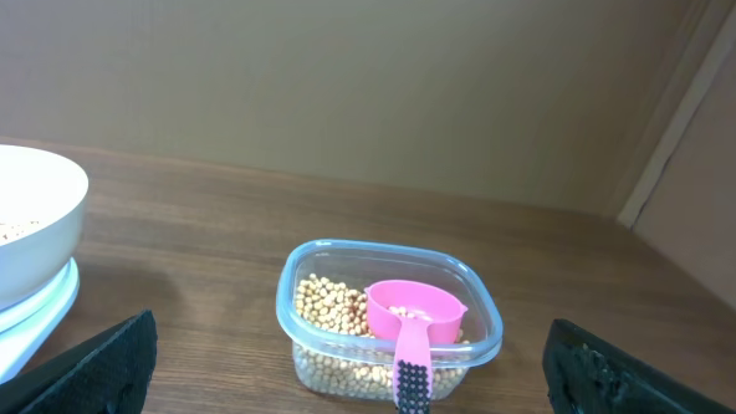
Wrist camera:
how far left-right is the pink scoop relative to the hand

right by 51 millimetres

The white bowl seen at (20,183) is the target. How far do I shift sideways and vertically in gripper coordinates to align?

left by 278 millimetres / down by 63 millimetres

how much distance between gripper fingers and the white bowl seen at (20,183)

367 millimetres

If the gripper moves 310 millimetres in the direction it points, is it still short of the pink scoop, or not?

no

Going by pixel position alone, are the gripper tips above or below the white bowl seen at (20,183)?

below

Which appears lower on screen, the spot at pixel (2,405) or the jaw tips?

the spot at pixel (2,405)

